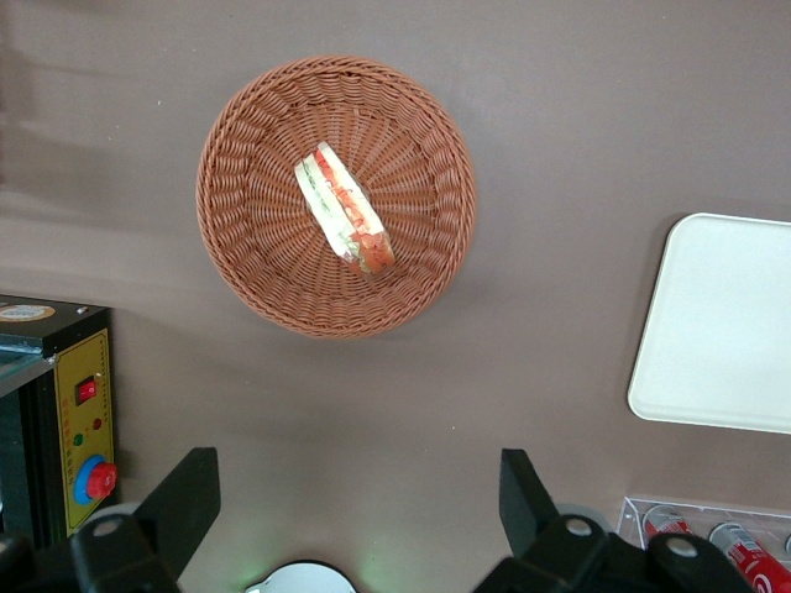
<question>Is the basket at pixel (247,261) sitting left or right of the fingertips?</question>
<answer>left</answer>
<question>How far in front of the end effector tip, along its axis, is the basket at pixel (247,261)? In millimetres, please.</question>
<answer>394</answer>
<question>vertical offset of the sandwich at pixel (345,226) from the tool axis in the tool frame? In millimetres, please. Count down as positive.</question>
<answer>-75</answer>
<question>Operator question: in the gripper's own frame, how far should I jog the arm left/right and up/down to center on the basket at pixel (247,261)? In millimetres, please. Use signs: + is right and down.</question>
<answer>-158, -35</answer>
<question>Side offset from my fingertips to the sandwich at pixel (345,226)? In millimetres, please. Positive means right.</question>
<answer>-36</answer>
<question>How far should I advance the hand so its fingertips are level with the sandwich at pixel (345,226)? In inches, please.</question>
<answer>12.0</answer>
